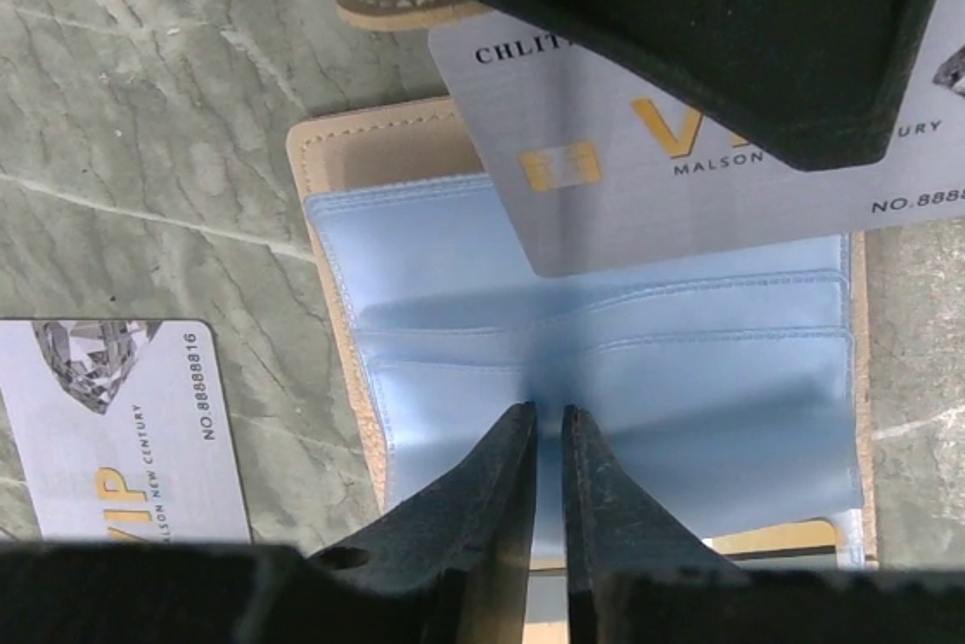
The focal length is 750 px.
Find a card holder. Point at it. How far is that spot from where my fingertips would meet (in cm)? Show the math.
Where the fingertips would meet: pixel (550, 423), depth ≈ 14.9 cm
Card holder: pixel (768, 300), depth ≈ 13.9 cm
Forward = object depth - fingertip depth = 13.9 - 14.9 = -1.0 cm
Right of the fingertips ≈ 4.1 cm
Down from the fingertips ≈ -2.4 cm
Straight-line distance = sqrt(forward^2 + right^2 + down^2) = sqrt((-1.0)^2 + 4.1^2 + (-2.4)^2) = 4.9 cm
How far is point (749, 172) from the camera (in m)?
0.11
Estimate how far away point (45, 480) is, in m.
0.17
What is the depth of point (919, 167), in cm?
11.1
